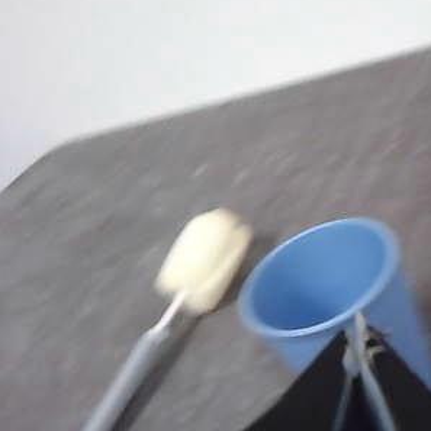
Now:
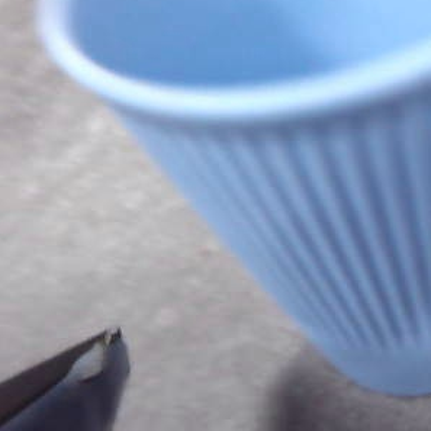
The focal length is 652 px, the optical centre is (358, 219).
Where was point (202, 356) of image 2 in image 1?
out of view
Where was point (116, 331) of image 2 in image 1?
on the gripper
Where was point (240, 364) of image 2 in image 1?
out of view
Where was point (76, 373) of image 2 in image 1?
on the gripper
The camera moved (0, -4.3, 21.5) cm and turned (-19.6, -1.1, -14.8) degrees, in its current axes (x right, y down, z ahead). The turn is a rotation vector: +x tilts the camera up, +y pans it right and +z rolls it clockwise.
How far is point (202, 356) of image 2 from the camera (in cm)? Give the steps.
In image 1: out of view, so can't triangulate
Depth ≈ 17.8 cm
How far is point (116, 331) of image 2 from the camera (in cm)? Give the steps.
In image 1: it moves with the camera, so can't triangulate
Depth ≈ 12.8 cm
